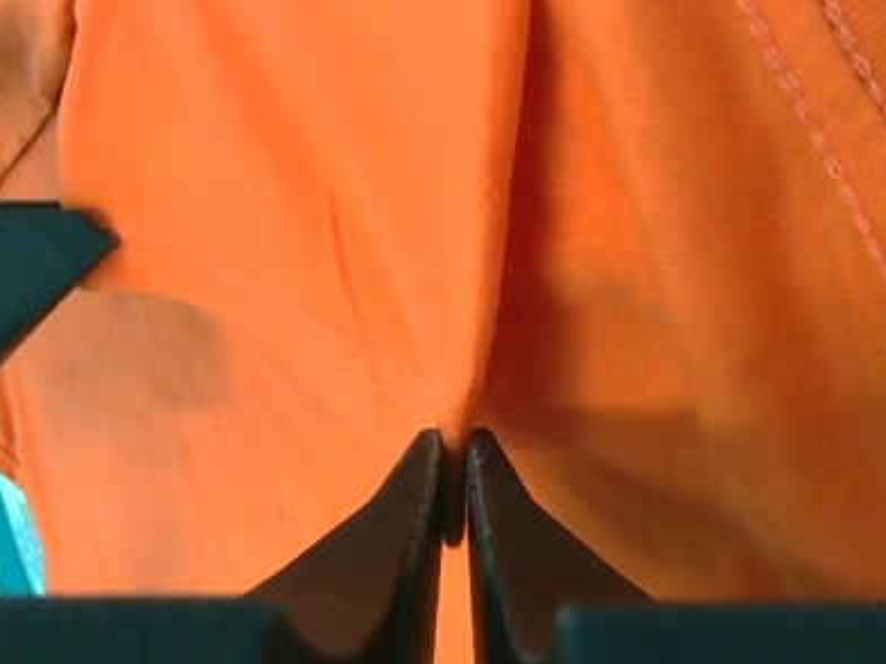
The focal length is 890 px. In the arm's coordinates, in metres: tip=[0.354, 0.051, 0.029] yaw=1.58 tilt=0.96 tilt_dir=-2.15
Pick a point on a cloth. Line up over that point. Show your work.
Cloth: pixel (649, 129)
Going straight down, the gripper lands at: (467, 441)
Error right in the image ≈ 0.023 m
Error up in the image ≈ 0.054 m
Image right, in the arm's axes = (cos(yaw), sin(yaw)) = (cos(1.58), sin(1.58)) = (-0.009, 1.000)
Image up, in the arm's axes = (-sin(yaw), cos(yaw)) = (-1.000, -0.009)
Move = error right × image right + error up × image up = 0.023 × (-0.009, 1.000) + 0.054 × (-1.000, -0.009) = (-0.054, 0.023) m
Goal = tip + move = (0.354, 0.051) + (-0.054, 0.023) = (0.300, 0.074) m
Distance to move = √((-0.054)² + 0.023²) = 0.059 m
Lined up before the move (within 0.02 m)? 0.059 ≥ 0.02, so no
